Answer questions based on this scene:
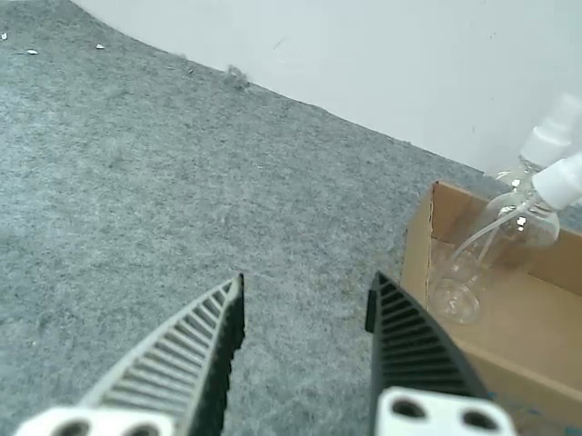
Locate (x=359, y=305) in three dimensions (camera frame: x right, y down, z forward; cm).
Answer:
(4.9, 5.7, 28.7)

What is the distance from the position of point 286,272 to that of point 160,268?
0.091m

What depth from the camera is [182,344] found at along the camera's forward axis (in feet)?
0.311

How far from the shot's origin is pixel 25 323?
0.239 m

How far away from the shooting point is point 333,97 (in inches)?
21.75

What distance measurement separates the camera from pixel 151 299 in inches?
10.35

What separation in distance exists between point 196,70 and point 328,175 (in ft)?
0.793

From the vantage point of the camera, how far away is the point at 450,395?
0.269 ft

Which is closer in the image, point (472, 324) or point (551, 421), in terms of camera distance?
point (551, 421)

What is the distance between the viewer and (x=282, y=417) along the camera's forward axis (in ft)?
0.733

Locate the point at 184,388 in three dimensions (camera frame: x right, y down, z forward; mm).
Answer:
(-21, 33, 84)

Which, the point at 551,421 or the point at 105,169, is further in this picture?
the point at 105,169

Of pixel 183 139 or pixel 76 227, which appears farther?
pixel 183 139

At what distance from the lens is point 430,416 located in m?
0.072

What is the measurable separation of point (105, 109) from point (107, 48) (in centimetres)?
13.8

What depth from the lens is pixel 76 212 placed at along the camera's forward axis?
0.313m

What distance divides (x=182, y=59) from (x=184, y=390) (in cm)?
53.7
